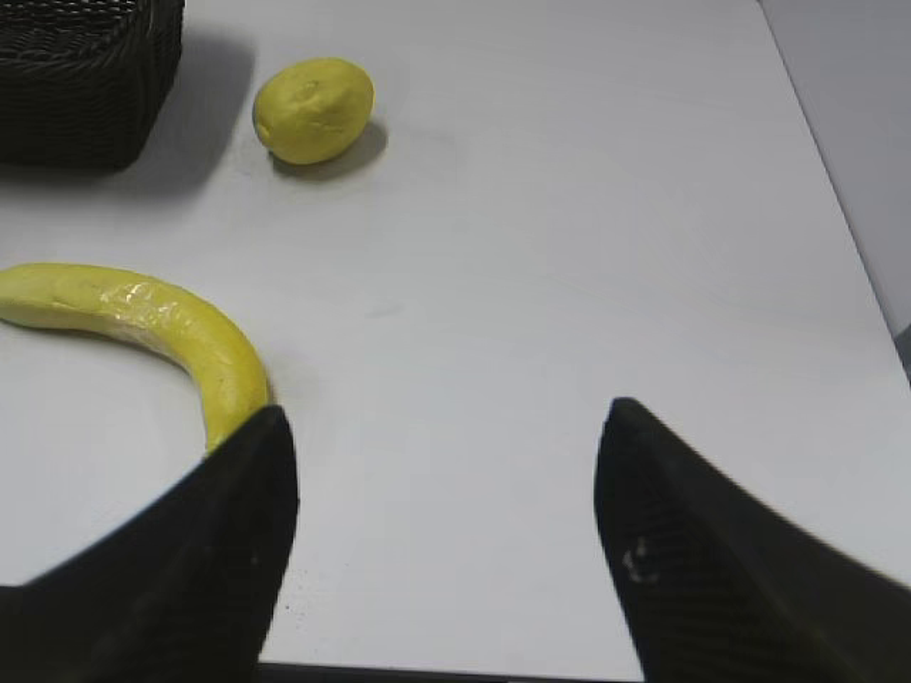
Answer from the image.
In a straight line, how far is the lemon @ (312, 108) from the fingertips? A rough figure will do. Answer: ~40 cm
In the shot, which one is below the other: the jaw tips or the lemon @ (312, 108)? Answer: the jaw tips
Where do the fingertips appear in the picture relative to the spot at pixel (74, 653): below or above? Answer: above
